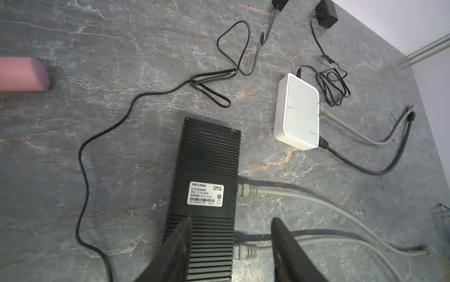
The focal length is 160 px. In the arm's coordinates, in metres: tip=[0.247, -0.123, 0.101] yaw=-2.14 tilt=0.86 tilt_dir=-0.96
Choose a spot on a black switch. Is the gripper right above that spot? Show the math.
Black switch: pixel (207, 171)
Going straight down, the gripper lands at: (198, 216)
Gap right in the image ≈ 0.007 m
Gap up in the image ≈ 0.040 m
Image right, in the arm's axes = (cos(yaw), sin(yaw)) = (cos(-2.14), sin(-2.14)) = (-0.539, -0.842)
Image up, in the arm's axes = (-sin(yaw), cos(yaw)) = (0.842, -0.539)
Move = gap right * image right + gap up * image up = 0.007 * (-0.539, -0.842) + 0.040 * (0.842, -0.539) = (0.030, -0.027) m
Target = tip + move = (0.247, -0.123) + (0.030, -0.027) = (0.277, -0.150) m
Distance to move = sqrt(0.030^2 + (-0.027)^2) = 0.040 m
Lined up (within 0.02 m)? 0.040 >= 0.02, so no
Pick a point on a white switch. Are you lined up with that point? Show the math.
White switch: pixel (298, 111)
Going straight down, the gripper lands at: (198, 216)
Gap right in the image ≈ 0.148 m
Gap up in the image ≈ 0.132 m
Image right, in the arm's axes = (cos(yaw), sin(yaw)) = (cos(-2.14), sin(-2.14)) = (-0.539, -0.842)
Image up, in the arm's axes = (-sin(yaw), cos(yaw)) = (0.842, -0.539)
Move = gap right * image right + gap up * image up = 0.148 * (-0.539, -0.842) + 0.132 * (0.842, -0.539) = (0.031, -0.196) m
Target = tip + move = (0.247, -0.123) + (0.031, -0.196) = (0.278, -0.319) m
Distance to move = sqrt(0.031^2 + (-0.196)^2) = 0.198 m
Lined up (within 0.02 m)? 0.198 >= 0.02, so no
